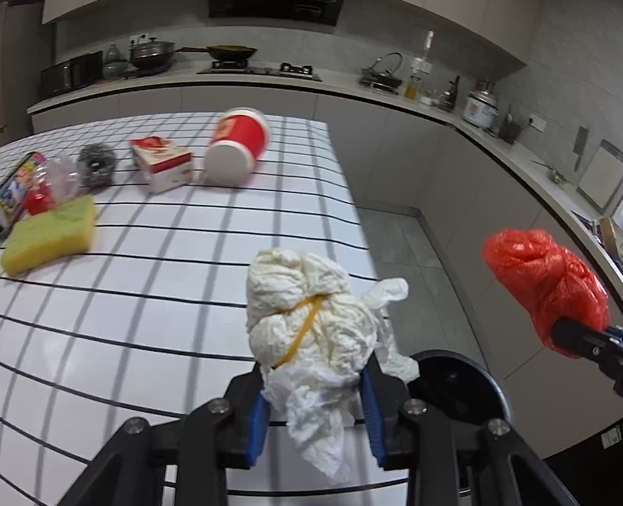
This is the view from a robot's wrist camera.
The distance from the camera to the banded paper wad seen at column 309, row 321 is 10cm.
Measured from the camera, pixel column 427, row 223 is 186cm away.
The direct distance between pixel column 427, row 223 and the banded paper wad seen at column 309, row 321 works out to 195cm.
